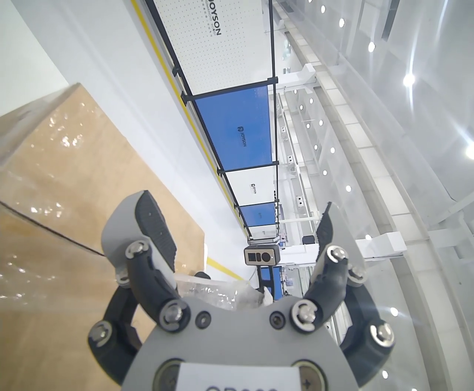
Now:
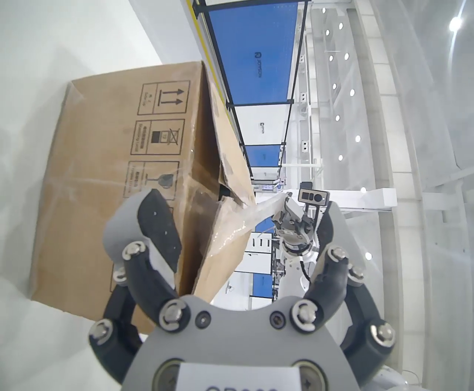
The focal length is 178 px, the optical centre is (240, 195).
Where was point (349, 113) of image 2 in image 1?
[334, 167]
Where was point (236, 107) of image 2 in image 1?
[227, 173]
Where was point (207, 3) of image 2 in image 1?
[193, 94]
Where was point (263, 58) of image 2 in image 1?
[245, 131]
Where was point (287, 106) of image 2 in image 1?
[273, 167]
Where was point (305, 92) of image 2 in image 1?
[291, 154]
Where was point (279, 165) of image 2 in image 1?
[276, 222]
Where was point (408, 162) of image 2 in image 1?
[403, 203]
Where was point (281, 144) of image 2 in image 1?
[275, 201]
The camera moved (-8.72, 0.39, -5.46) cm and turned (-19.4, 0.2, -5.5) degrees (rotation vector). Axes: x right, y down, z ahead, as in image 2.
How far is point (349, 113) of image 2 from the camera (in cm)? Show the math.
In image 1: (334, 167)
Lens distortion: small
Without the rotation = (334, 167) rotated by (19.4, -0.2, 5.5) degrees = (349, 110)
Disparity in y = 110 − 113 = -3 px, too small to triangulate
Depth ≈ 601.4 cm
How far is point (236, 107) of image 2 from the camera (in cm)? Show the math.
In image 1: (227, 173)
Lens distortion: small
Without the rotation = (227, 173) rotated by (19.4, -0.2, 5.5) degrees = (230, 105)
Disparity in x = 230 − 236 = -6 px, too small to triangulate
Depth ≈ 291.6 cm
